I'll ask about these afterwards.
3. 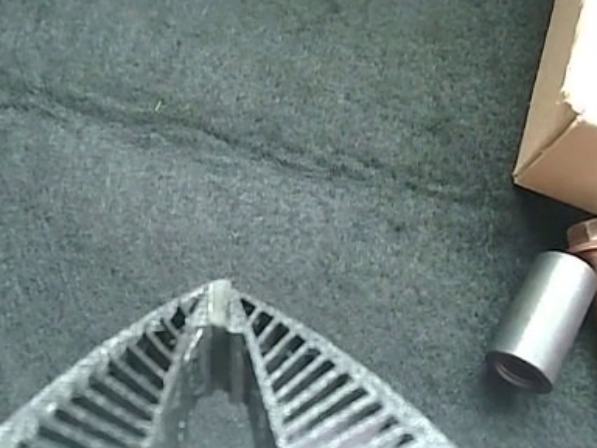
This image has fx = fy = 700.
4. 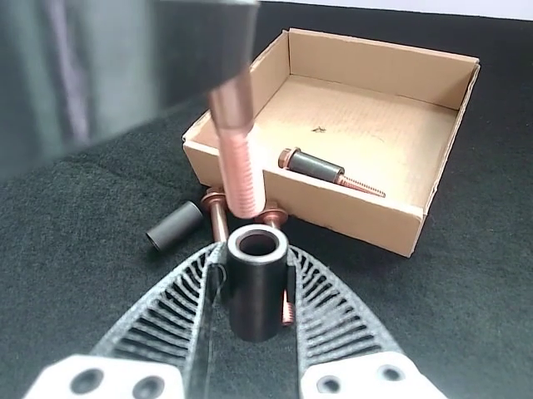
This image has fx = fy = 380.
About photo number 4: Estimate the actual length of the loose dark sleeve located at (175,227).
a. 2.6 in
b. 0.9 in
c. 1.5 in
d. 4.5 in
c
